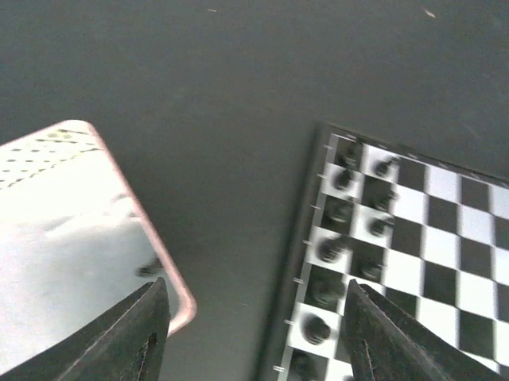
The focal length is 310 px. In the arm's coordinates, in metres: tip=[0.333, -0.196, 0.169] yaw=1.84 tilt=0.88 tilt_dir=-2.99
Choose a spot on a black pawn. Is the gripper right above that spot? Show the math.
Black pawn: at (316, 331)
Where the gripper would land: (230, 319)
Error right in the picture ≈ 0.062 m
Error up in the picture ≈ -0.008 m
Picture right, in the arm's axes = (cos(yaw), sin(yaw)) = (cos(1.84), sin(1.84)) = (-0.266, 0.964)
Picture up, in the arm's axes = (-sin(yaw), cos(yaw)) = (-0.964, -0.266)
Move = error right · picture right + error up · picture up = 0.062 · (-0.266, 0.964) + (-0.008) · (-0.964, -0.266) = (-0.009, 0.062) m
Target = tip + move = (0.333, -0.196) + (-0.009, 0.062) = (0.324, -0.134) m
Length of the move = √((-0.009)² + 0.062²) = 0.063 m
Lined up (within 0.02 m)? 0.063 ≥ 0.02, so no
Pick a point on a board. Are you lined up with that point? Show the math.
Board: at (435, 257)
Where the gripper would land: (230, 319)
Error right in the picture ≈ 0.171 m
Error up in the picture ≈ 0.050 m
Picture right, in the arm's axes = (cos(yaw), sin(yaw)) = (cos(1.84), sin(1.84)) = (-0.266, 0.964)
Picture up, in the arm's axes = (-sin(yaw), cos(yaw)) = (-0.964, -0.266)
Move = error right · picture right + error up · picture up = 0.171 · (-0.266, 0.964) + 0.050 · (-0.964, -0.266) = (-0.094, 0.152) m
Target = tip + move = (0.333, -0.196) + (-0.094, 0.152) = (0.239, -0.044) m
Length of the move = √((-0.094)² + 0.152²) = 0.179 m
Lined up (within 0.02 m)? 0.179 ≥ 0.02, so no
